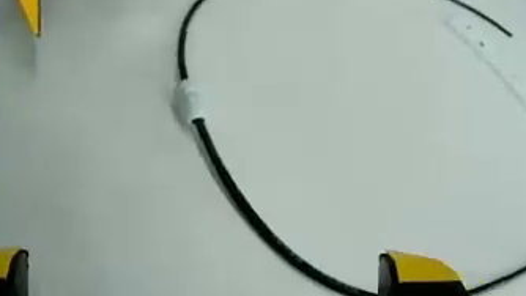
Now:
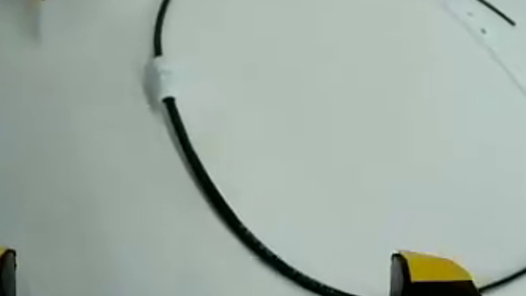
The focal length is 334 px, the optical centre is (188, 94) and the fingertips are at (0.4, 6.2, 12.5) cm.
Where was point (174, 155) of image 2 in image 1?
[204, 171]
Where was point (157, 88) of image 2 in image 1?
[187, 109]
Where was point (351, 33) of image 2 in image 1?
[356, 52]
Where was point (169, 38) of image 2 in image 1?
[192, 61]
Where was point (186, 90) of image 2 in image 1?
[211, 110]
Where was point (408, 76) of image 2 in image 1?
[410, 91]
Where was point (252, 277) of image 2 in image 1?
[270, 277]
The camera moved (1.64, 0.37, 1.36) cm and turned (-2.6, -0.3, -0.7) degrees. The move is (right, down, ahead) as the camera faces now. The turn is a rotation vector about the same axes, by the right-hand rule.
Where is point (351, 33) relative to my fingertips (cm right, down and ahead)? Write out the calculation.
Match in image 1: (356, 52)
Lens distortion: too large to triangulate
Estimated depth ≈ 27.2 cm
Right of the camera ≈ 14.7 cm
Down from the camera ≈ -5.4 cm
Offset = (right, down, depth) - fingertips = (14.7, -5.4, 27.2) - (0.4, 6.2, 12.5) = (14.3, -11.6, 14.7) cm
If I closed now, would that point be between the fingertips? no
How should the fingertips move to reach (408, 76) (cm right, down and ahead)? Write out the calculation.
Match in image 1: (410, 91)
Lens distortion: too large to triangulate
Estimated depth ≈ 23.6 cm
Right of the camera ≈ 18.4 cm
Down from the camera ≈ -1.5 cm
Offset = (right, down, depth) - fingertips = (18.4, -1.5, 23.6) - (0.4, 6.2, 12.5) = (18.0, -7.7, 11.1) cm
If I closed now, would that point be between the fingertips? no
